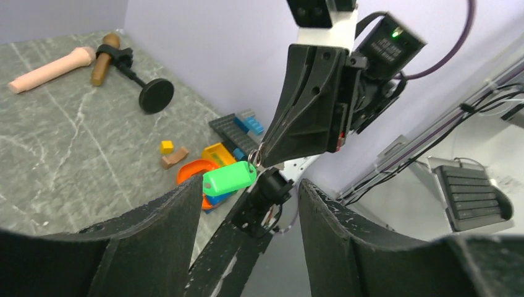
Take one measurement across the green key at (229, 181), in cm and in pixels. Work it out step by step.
Physical span ≈ 2.3 cm
Opposite edges: (224, 166), (233, 191)
Span in the image = √((233 − 224)² + (191 − 166)²) = 27 px
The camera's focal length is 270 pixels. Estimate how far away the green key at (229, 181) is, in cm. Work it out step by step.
Distance from the camera = focal length × physical span / span in the image = 270 × 2.3 / 27 = 23.0 cm
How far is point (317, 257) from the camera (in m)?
0.10
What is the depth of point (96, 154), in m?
0.60
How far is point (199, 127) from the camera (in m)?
0.83
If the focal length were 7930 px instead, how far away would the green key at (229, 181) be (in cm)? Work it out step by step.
Distance from the camera = focal length × physical span / span in the image = 7930 × 2.3 / 27 = 675.5 cm
